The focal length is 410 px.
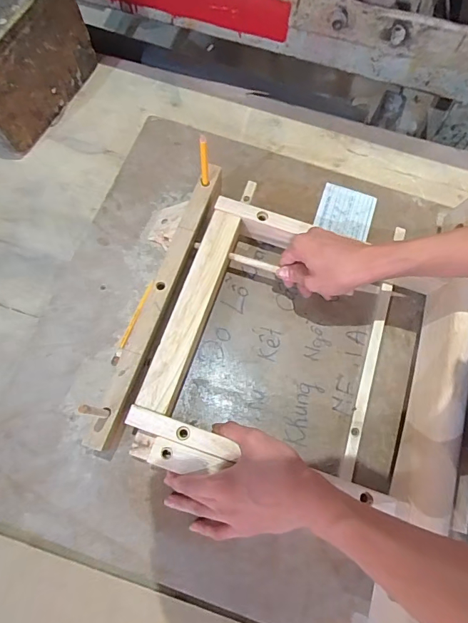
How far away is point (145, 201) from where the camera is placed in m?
0.568

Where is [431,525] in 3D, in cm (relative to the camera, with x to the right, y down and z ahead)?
(18.2, 19.7, 37.3)

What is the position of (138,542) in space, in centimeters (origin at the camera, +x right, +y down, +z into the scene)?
(-10.0, 24.3, 42.8)

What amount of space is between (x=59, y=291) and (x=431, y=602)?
19.16 inches

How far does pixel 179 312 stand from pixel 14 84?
0.382 metres

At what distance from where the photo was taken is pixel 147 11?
680 millimetres

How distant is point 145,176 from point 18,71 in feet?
0.663

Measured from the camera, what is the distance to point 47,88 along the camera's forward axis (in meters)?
0.586

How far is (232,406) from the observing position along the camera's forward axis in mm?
476

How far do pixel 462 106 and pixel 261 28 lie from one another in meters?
0.350

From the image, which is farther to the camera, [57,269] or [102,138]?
[102,138]

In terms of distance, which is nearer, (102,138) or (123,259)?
(123,259)

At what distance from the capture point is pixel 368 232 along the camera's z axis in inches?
22.39

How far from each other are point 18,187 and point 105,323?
0.829 ft

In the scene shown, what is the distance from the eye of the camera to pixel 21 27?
50.5cm

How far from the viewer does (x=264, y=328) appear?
51.3 cm

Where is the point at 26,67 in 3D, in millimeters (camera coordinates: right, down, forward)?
(-274, -323, 536)

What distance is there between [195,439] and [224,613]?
7.12 inches

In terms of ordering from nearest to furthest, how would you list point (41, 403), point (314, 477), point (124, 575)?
1. point (314, 477)
2. point (124, 575)
3. point (41, 403)

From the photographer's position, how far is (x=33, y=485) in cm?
44.1

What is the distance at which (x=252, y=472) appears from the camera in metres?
0.377

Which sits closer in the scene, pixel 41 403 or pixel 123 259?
pixel 41 403

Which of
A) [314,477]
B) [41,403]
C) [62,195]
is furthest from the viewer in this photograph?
[62,195]
